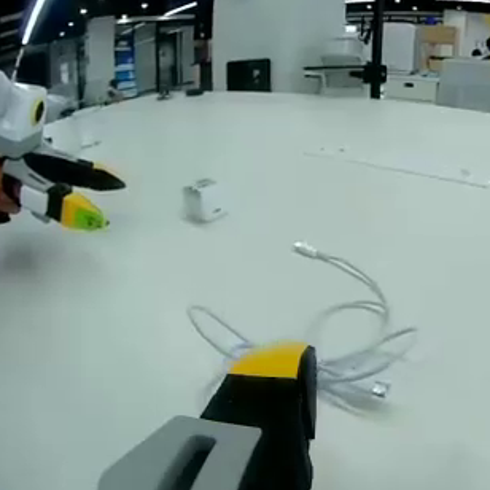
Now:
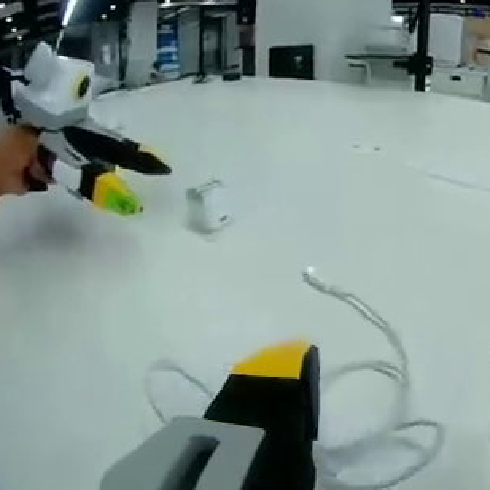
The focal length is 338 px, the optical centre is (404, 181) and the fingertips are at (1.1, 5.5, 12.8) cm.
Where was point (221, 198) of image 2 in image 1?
[212, 194]
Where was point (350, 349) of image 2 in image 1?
[338, 295]
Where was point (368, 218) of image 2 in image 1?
[341, 204]
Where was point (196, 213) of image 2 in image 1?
[193, 207]
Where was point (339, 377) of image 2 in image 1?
[331, 314]
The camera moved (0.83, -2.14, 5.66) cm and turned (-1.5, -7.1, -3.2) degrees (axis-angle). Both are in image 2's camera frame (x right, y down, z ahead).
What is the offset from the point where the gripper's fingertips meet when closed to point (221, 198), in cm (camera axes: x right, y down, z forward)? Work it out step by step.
Same point in image 1: (212, 194)
Lens distortion: too large to triangulate
Depth by eye ≈ 26.1 cm
Right of the camera ≈ -15.8 cm
Down from the camera ≈ 1.4 cm
Offset = (right, down, depth) - fingertips = (-15.8, 1.4, 26.1) - (1.1, 5.5, 12.8) = (-16.9, -4.1, 13.3) cm
Between the fingers? no
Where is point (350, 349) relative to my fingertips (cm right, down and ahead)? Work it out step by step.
Same point in image 1: (338, 295)
Lens distortion: too large to triangulate
Depth by eye ≈ 16.6 cm
Right of the camera ≈ -2.9 cm
Down from the camera ≈ 9.1 cm
Offset = (right, down, depth) - fingertips = (-2.9, 9.1, 16.6) - (1.1, 5.5, 12.8) = (-4.0, 3.6, 3.8) cm
Between the fingers? no
